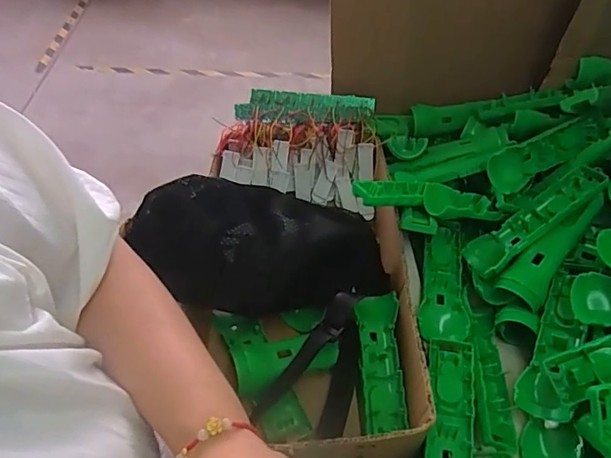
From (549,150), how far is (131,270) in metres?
0.442

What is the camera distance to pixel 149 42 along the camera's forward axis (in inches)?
69.62

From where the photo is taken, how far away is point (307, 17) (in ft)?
6.612

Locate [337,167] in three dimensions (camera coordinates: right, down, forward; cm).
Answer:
(4.2, -8.0, 63.6)

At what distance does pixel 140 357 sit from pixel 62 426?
2.42 inches

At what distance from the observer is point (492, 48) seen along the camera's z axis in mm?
784

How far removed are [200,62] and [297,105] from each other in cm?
129.3

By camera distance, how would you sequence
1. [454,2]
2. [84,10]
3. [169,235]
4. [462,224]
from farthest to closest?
1. [84,10]
2. [454,2]
3. [462,224]
4. [169,235]

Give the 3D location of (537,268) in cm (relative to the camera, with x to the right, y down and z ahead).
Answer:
(23.3, 4.0, 48.1)

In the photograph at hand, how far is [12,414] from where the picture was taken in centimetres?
21.2

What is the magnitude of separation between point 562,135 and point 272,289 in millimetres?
366

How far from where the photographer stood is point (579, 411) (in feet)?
1.310

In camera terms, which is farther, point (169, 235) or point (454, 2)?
point (454, 2)

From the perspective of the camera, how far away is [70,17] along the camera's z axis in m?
1.686

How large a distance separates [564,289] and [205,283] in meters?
0.355

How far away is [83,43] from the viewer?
169.2 centimetres

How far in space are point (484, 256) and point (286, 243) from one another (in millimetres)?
221

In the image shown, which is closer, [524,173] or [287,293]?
[287,293]

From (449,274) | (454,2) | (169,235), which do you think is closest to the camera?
(169,235)

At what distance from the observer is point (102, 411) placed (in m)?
0.260

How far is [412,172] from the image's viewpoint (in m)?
0.602

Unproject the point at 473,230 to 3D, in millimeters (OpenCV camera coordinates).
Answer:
(202, 2, 580)

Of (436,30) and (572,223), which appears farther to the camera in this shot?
(436,30)
